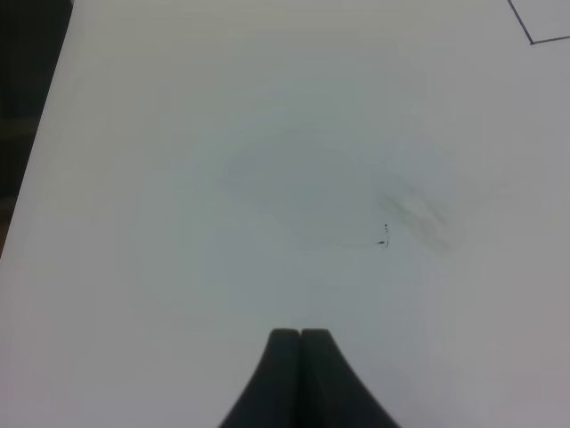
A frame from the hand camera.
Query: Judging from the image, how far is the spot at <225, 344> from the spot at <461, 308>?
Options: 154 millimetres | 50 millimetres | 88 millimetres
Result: 154 millimetres
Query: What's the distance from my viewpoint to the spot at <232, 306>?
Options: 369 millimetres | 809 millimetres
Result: 369 millimetres
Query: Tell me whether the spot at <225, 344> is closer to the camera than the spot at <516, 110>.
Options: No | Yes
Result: Yes
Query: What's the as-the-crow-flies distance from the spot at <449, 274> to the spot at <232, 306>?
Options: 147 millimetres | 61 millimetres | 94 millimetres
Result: 147 millimetres
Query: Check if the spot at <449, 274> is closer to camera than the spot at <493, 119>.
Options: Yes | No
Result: Yes
